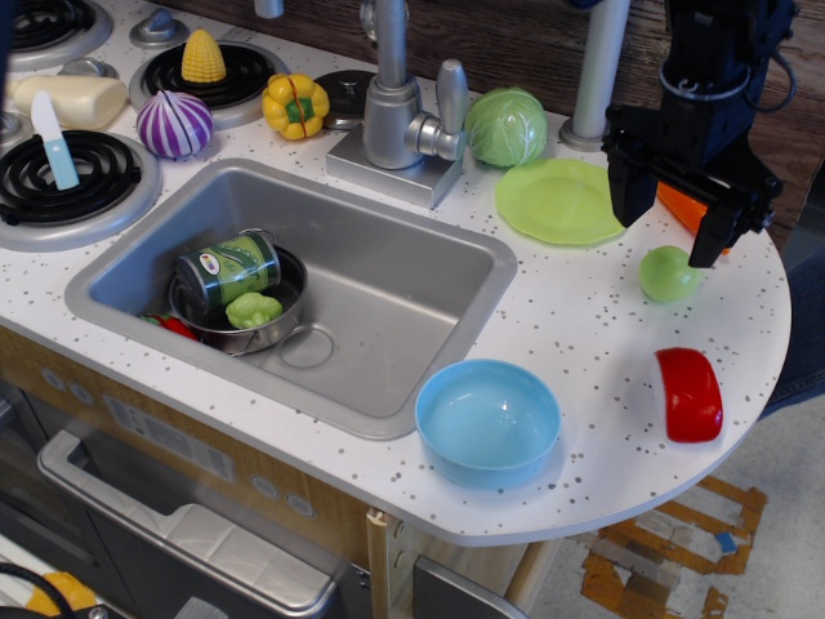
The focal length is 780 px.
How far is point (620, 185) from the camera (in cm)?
44.1
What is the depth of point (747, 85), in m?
0.36
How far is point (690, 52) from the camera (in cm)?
35.5
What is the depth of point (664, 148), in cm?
40.3
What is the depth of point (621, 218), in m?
0.46
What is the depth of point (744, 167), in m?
0.39
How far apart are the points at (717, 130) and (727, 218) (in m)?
0.04
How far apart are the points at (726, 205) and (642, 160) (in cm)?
5.6
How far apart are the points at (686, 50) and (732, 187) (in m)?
0.08
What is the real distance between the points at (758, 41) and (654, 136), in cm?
8.0
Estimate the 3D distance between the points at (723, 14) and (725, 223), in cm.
10.6
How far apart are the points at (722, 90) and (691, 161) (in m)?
0.04
